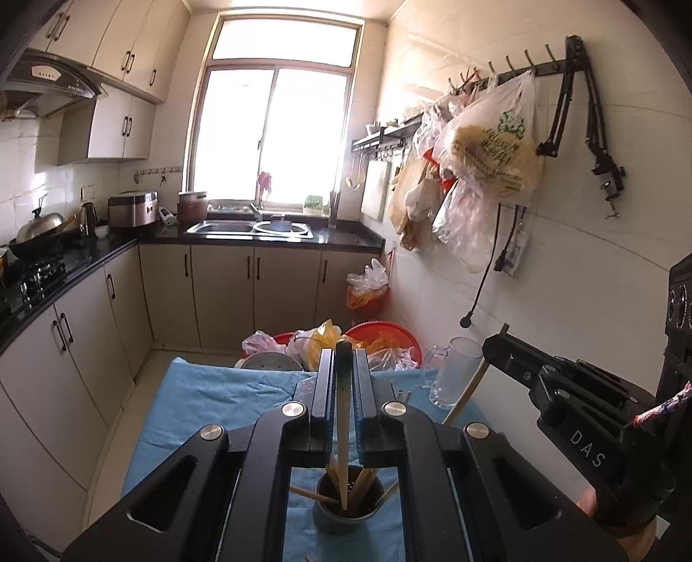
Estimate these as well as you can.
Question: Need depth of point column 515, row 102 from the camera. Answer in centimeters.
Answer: 40.2cm

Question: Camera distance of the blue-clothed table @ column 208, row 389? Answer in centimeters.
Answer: 46.9cm

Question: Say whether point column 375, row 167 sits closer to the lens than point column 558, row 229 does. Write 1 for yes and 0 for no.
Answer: 0

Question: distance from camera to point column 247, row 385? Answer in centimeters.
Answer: 50.9cm

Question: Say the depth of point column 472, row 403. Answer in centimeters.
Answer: 54.3cm

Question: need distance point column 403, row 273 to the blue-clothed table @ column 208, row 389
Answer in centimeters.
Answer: 97.8cm

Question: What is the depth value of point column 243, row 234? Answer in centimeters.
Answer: 138.2cm

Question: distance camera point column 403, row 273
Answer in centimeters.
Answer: 122.1cm

